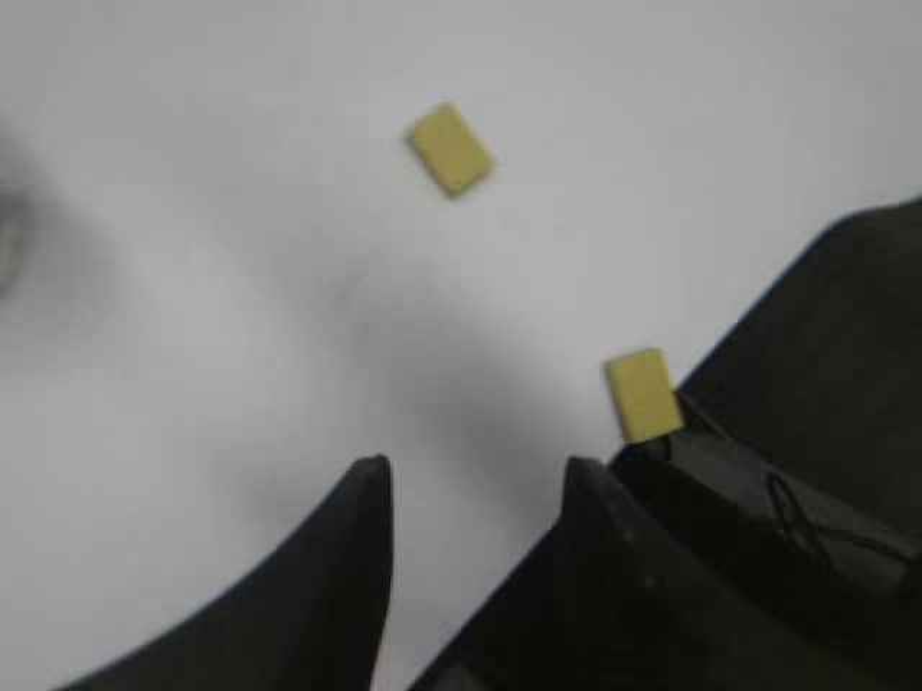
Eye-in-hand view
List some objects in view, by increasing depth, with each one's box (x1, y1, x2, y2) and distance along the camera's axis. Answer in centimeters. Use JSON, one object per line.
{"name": "yellow rectangular block", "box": [605, 348, 684, 443], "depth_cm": 27.1}
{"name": "yellow rectangular block", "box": [411, 104, 494, 196], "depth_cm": 27.5}

